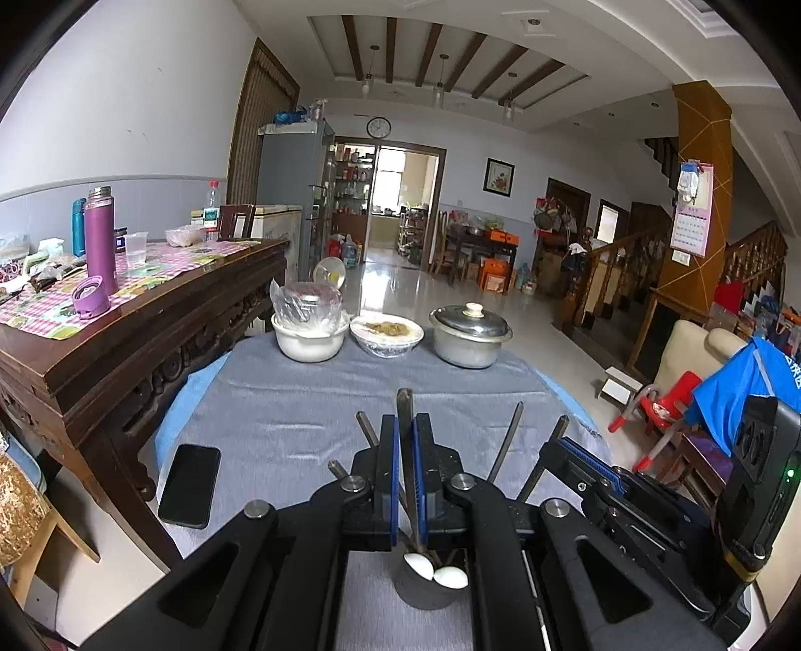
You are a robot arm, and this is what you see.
Splitting the image down the middle, would the left piece hold less or more of the black phone than the right piece?
more

Which side of the frame should the arm head for if it wants to avoid the black phone: left or right?
right

